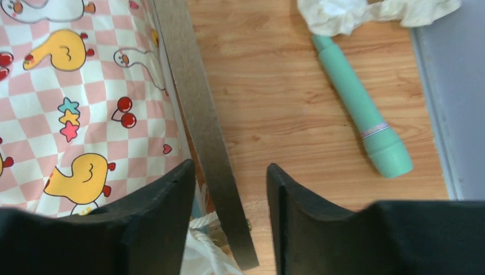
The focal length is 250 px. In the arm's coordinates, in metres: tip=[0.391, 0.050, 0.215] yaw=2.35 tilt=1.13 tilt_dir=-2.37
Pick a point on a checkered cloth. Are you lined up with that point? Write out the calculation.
Checkered cloth: pixel (90, 140)
Spot straight below the gripper: (230, 165)
Offset right in the image ≈ -0.113 m
Offset up in the image ≈ 0.025 m
Image right, in the arm's axes = (cos(yaw), sin(yaw)) = (cos(2.35), sin(2.35)) = (-0.703, 0.711)
Image up, in the arm's axes = (-sin(yaw), cos(yaw)) = (-0.711, -0.703)
Move = offset right × image right + offset up × image up = -0.113 × (-0.703, 0.711) + 0.025 × (-0.711, -0.703) = (0.062, -0.098) m
Target = tip + move = (0.391, 0.050) + (0.062, -0.098) = (0.453, -0.048) m
Distance to move = √(0.062² + (-0.098)²) = 0.116 m
Lined up (within 0.02 m)? 0.116 ≥ 0.02, so no
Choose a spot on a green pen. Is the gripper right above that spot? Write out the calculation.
Green pen: pixel (388, 154)
Spot straight below the gripper: (230, 165)
Offset right in the image ≈ 0.196 m
Offset up in the image ≈ 0.035 m
Image right, in the arm's axes = (cos(yaw), sin(yaw)) = (cos(2.35), sin(2.35)) = (-0.703, 0.711)
Image up, in the arm's axes = (-sin(yaw), cos(yaw)) = (-0.711, -0.703)
Move = offset right × image right + offset up × image up = 0.196 × (-0.703, 0.711) + 0.035 × (-0.711, -0.703) = (-0.163, 0.115) m
Target = tip + move = (0.391, 0.050) + (-0.163, 0.115) = (0.228, 0.165) m
Distance to move = √((-0.163)² + 0.115²) = 0.199 m
Lined up (within 0.02 m)? 0.199 ≥ 0.02, so no
